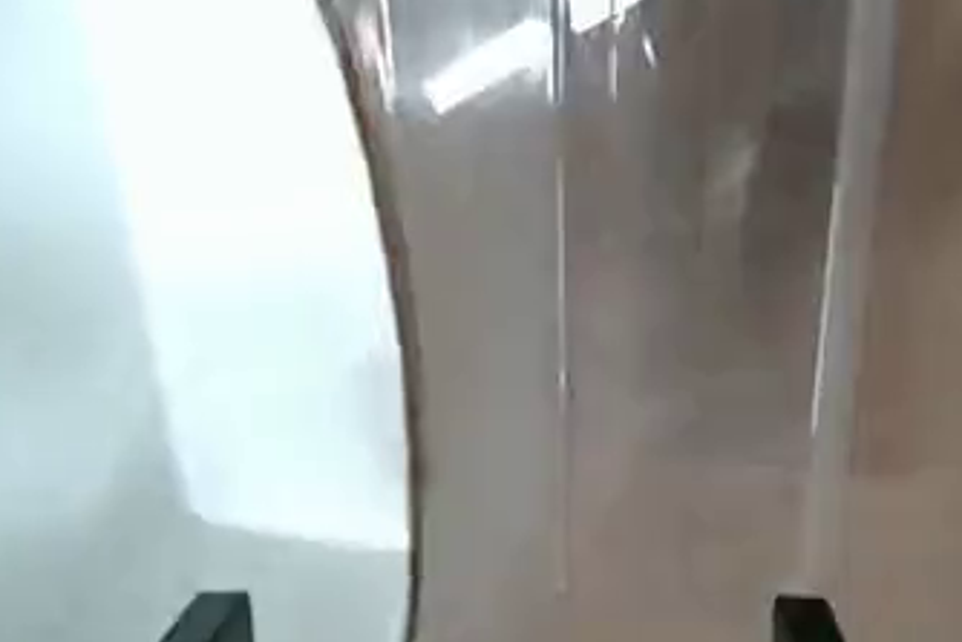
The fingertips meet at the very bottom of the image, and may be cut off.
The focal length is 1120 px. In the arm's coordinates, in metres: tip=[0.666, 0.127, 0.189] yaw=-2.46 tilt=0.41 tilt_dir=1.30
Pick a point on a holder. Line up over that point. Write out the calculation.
Holder: at (84, 283)
Where the gripper would land: (769, 234)
Offset right in the image ≈ -0.116 m
Offset up in the image ≈ 0.021 m, after correcting for the viewing angle (in raw pixels, the point is below the landing spot)
Image right, in the arm's axes = (cos(yaw), sin(yaw)) = (cos(-2.46), sin(-2.46)) = (-0.777, -0.630)
Image up, in the arm's axes = (-sin(yaw), cos(yaw)) = (0.630, -0.777)
Move = offset right * image right + offset up * image up = -0.116 * (-0.777, -0.630) + 0.021 * (0.630, -0.777) = (0.103, 0.057) m
Goal = tip + move = (0.666, 0.127) + (0.103, 0.057) = (0.769, 0.184) m
Length of the move = sqrt(0.103^2 + 0.057^2) = 0.118 m
Lined up before the move (within 0.02 m)? 0.118 >= 0.02, so no
